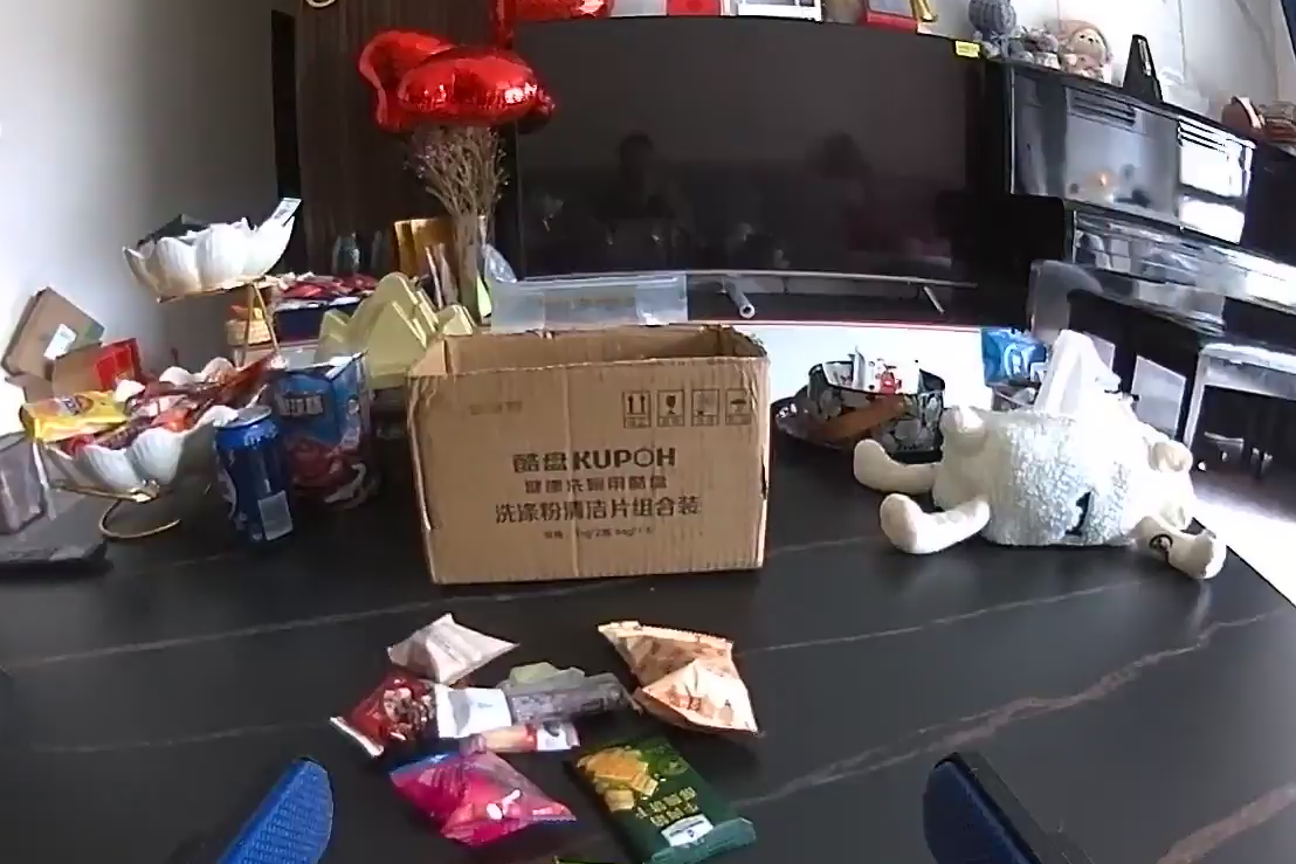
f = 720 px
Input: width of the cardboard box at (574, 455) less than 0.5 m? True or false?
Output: True.
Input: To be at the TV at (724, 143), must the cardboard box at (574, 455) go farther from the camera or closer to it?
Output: Farther.
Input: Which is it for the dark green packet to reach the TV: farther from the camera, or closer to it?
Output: Farther.
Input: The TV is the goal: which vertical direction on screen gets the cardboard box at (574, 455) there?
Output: Up.
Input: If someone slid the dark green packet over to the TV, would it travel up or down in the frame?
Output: Up.
